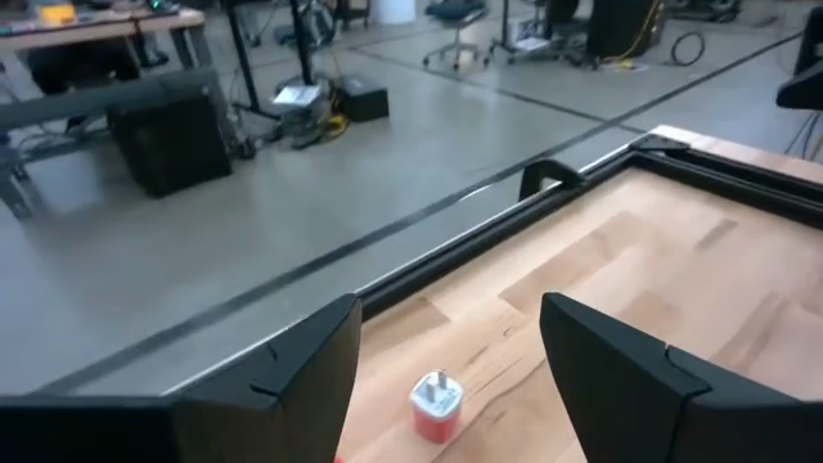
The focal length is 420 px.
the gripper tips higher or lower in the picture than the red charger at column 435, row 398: higher
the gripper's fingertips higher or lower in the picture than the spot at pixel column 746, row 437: higher
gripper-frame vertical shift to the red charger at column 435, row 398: down 5 inches
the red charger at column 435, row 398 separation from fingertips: 7 inches
